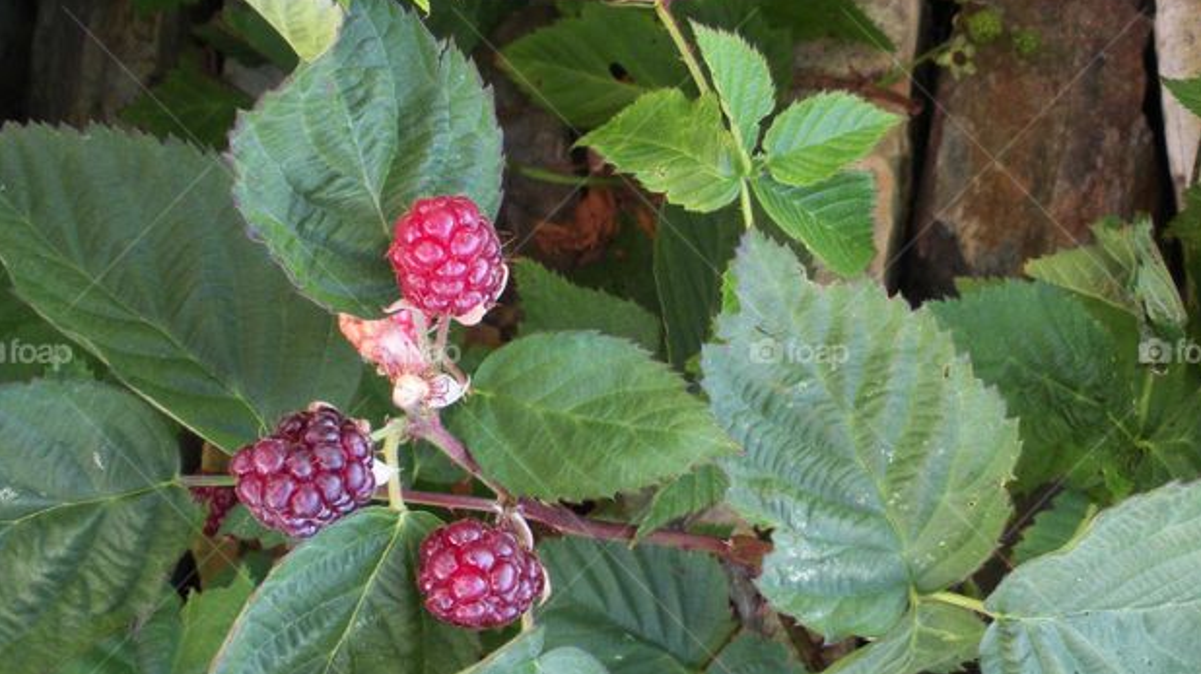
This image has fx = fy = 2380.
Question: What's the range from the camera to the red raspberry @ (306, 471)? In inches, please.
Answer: 11.9 inches

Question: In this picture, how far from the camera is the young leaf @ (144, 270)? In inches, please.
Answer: 13.7 inches

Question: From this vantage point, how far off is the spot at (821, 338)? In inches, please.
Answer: 13.5 inches

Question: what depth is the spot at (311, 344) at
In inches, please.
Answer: 13.8 inches

